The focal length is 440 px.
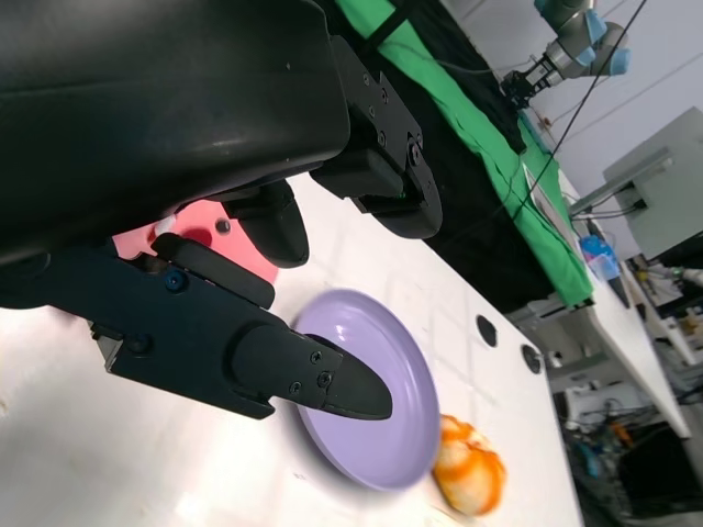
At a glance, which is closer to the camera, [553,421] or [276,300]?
[276,300]

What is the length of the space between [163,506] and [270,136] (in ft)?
0.898

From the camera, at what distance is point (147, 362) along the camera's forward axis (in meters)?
0.083

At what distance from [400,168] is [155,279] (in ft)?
0.267

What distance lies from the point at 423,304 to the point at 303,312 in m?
0.255

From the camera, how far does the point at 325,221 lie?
1.784 ft

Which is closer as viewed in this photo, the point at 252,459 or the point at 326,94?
the point at 326,94

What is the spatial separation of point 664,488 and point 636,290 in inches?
38.32

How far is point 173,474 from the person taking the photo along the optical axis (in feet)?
0.908

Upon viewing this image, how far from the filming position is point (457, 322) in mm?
670

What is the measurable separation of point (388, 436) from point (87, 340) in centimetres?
28.3

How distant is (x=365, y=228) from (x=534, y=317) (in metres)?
0.695

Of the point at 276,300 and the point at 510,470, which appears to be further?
the point at 510,470

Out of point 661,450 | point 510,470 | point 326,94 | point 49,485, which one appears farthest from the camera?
point 661,450

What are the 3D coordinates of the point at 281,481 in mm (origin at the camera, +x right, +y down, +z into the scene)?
(-58, 166, 329)

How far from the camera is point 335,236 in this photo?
21.40 inches

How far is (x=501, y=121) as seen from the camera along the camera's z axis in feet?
3.805

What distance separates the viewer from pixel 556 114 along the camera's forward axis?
1.802m

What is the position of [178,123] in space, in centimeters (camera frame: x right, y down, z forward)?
(-2.7, -2.1, 6.5)

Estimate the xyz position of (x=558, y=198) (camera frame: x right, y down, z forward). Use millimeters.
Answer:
(610, -199, 1316)

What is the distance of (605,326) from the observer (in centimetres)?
112.1

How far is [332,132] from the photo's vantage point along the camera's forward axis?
0.089 meters

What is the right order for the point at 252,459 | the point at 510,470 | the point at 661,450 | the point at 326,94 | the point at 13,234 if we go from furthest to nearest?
the point at 661,450, the point at 510,470, the point at 252,459, the point at 326,94, the point at 13,234
